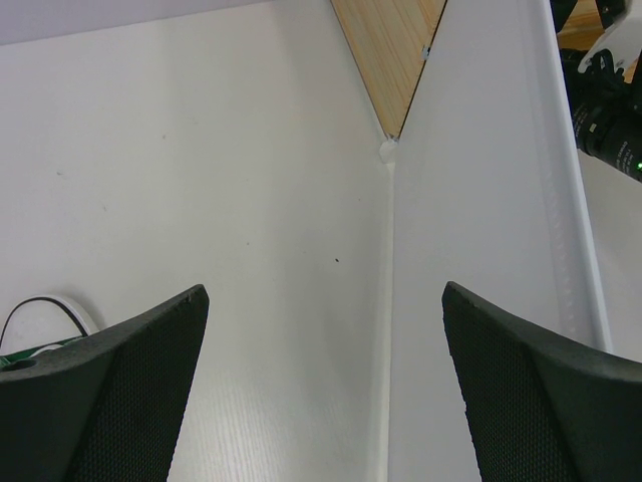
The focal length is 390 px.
Operator: Check: the point at (39,334) nearer than 60 cm to camera?
Robot: yes
Operator: Estimate the true distance between the point at (221,121) and the point at (39,334). [cm] No need to be exact. Tell me briefly.
Robot: Best guess: 31 cm.
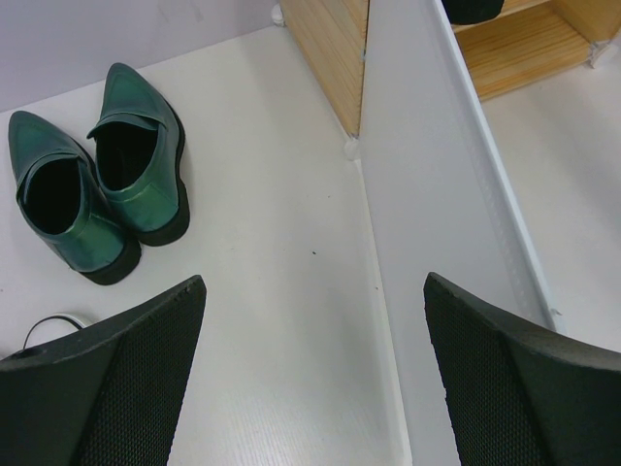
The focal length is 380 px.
Operator: Check: the point at (119,375) nearer than 13 cm to camera?
Robot: yes
Operator: Estimate the true distance between the point at (346,390) and the point at (595,83). [cm] No need to be exact. Tell me briefly.
Robot: Best guess: 57 cm.
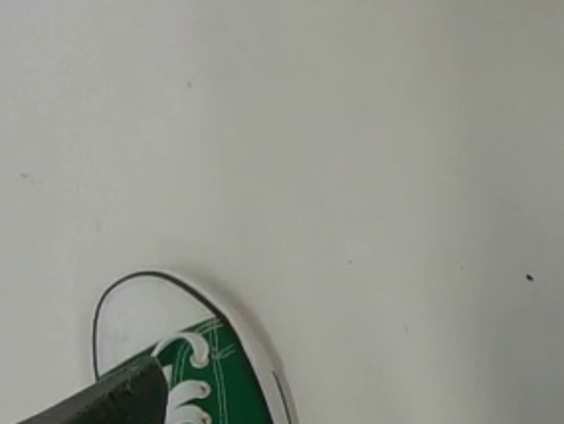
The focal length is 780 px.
Operator: Check: the point at (153,218) nearer than 92 cm to camera?
Robot: yes
Operator: Estimate the true distance between the point at (151,165) and the point at (438,343). [cm] No need to be exact. Tell me briefly.
Robot: Best guess: 23 cm.
